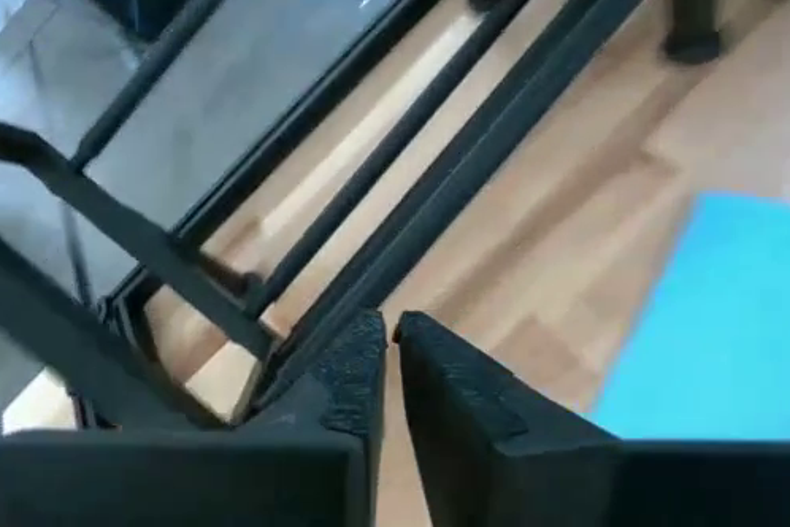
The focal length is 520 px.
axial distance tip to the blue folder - 0.078 m.
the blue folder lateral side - Right.
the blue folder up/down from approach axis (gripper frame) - 0.062 m down.
